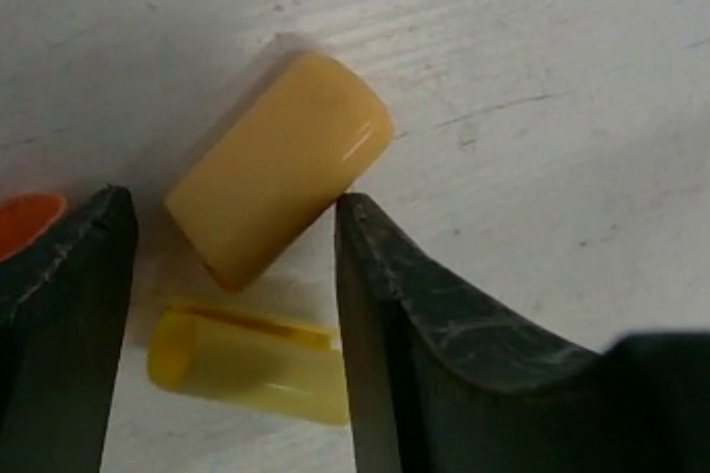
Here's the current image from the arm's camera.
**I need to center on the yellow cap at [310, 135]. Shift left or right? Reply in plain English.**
Right, I think.

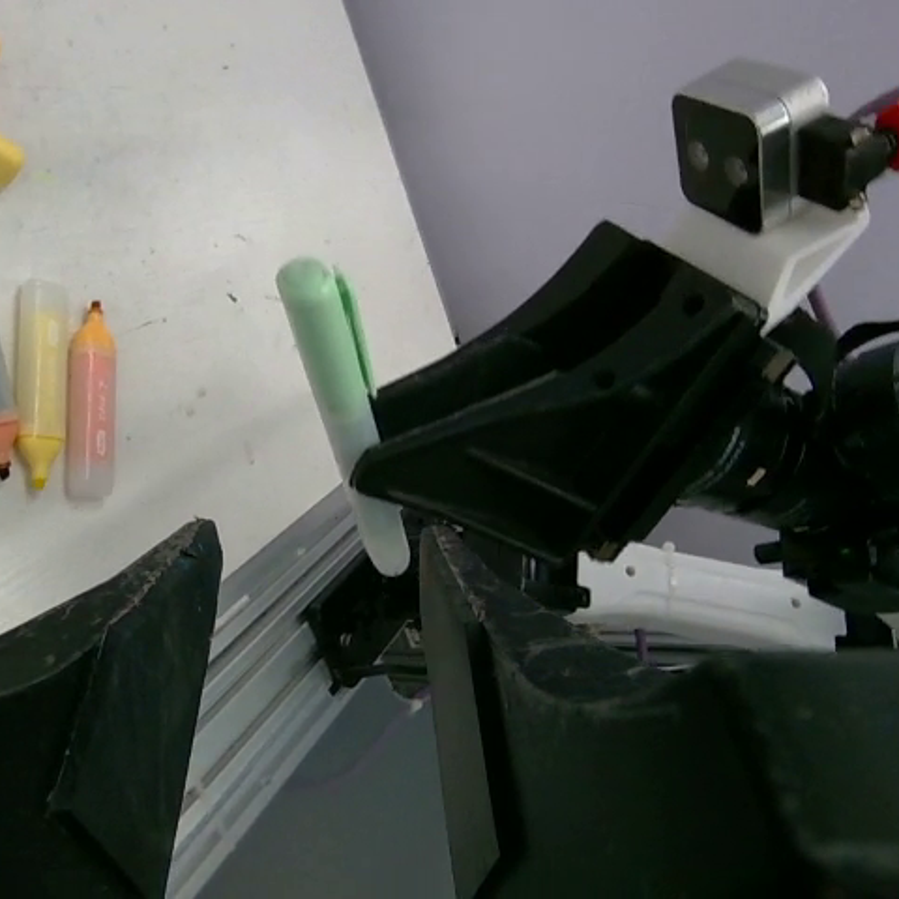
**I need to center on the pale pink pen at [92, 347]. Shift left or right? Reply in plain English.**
Left, I think.

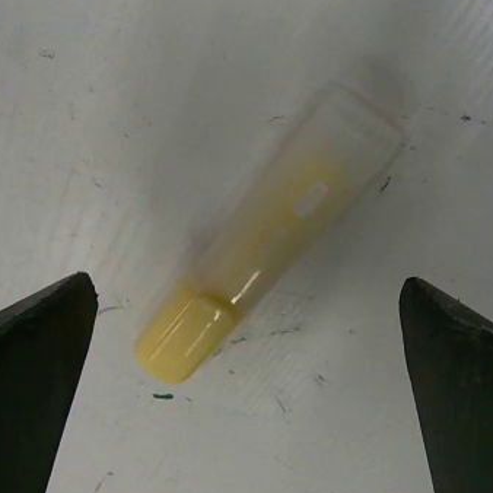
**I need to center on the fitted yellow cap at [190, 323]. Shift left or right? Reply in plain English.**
Left, I think.

